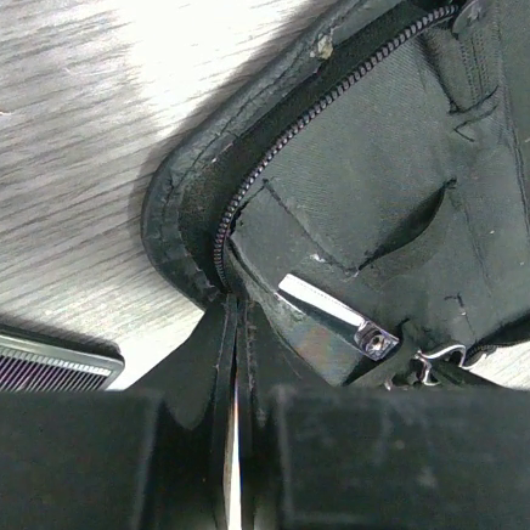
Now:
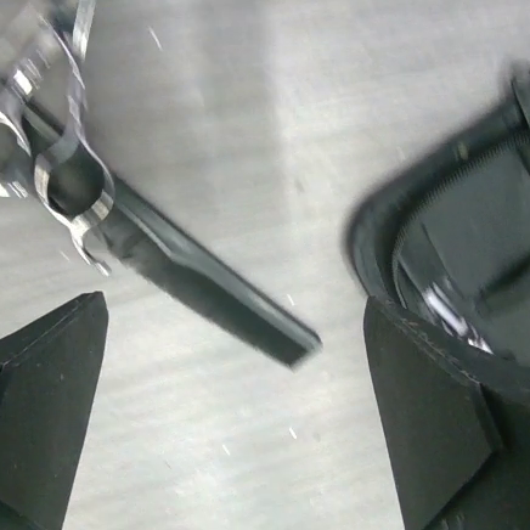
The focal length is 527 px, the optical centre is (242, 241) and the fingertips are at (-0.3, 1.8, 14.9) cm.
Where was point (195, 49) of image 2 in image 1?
out of view
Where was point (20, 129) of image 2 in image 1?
out of view
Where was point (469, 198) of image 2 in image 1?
[344, 126]
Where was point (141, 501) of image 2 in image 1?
out of view
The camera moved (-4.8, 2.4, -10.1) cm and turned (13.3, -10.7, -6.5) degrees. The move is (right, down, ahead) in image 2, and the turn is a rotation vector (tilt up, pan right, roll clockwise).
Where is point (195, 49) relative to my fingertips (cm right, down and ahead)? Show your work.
Same point in image 1: out of view, so can't triangulate
Depth by eye ≈ 18.1 cm
Right of the camera = (x − centre x) × depth ÷ focal length = (195 − 242) × 18.1 ÷ 527 = -1.6 cm
Down from the camera = (y − centre y) × depth ÷ focal length = (49 − 241) × 18.1 ÷ 527 = -6.6 cm
From the fingertips = (right, down, depth) − fingertips = (-1.6, -6.6, 18.1) − (-0.3, 1.8, 14.9) = (-1.3, -8.4, 3.2) cm
Is that point where the fingertips would close? no
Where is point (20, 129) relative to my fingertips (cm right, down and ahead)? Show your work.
Same point in image 1: out of view, so can't triangulate
Depth by eye ≈ 17.5 cm
Right of the camera ≈ -7.5 cm
Down from the camera ≈ -3.8 cm
From the fingertips = (right, down, depth) − fingertips = (-7.5, -3.8, 17.5) − (-0.3, 1.8, 14.9) = (-7.2, -5.6, 2.6) cm
Is that point where the fingertips would close? no
